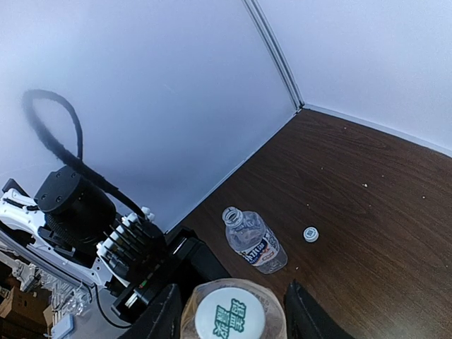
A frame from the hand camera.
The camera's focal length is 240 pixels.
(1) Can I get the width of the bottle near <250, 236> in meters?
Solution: ~0.067 m
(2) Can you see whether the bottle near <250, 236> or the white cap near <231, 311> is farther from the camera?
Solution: the bottle
